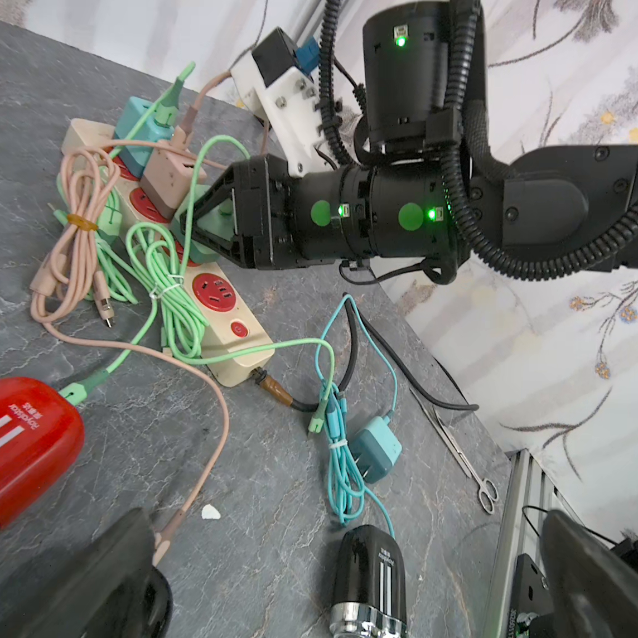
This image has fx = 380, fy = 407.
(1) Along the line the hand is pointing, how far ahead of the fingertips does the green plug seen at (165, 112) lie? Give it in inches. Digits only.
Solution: 10.4
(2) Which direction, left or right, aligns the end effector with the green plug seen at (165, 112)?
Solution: left
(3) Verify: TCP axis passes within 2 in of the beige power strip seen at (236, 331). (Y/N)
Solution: N.
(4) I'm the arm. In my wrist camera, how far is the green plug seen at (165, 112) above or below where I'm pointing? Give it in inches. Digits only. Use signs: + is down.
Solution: -3.6
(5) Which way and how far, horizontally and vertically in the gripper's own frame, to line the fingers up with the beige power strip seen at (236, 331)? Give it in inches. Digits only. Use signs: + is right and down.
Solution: [-3.6, 2.2]
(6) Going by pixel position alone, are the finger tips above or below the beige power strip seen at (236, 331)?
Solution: Below.
